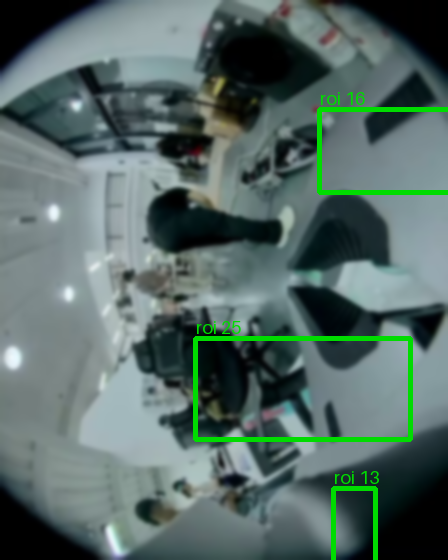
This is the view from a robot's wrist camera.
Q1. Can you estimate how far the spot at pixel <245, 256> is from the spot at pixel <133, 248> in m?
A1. 5.10

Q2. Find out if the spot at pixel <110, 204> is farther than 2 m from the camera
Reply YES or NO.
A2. YES

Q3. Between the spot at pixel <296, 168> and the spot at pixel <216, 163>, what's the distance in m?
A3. 2.41

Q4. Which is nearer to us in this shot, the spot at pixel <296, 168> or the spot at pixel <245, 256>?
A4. spot at pixel <296, 168>

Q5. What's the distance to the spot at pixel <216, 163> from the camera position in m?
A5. 2.30

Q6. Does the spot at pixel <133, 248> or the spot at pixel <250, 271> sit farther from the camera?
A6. spot at pixel <133, 248>

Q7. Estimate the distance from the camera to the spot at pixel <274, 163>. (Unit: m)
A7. 0.75

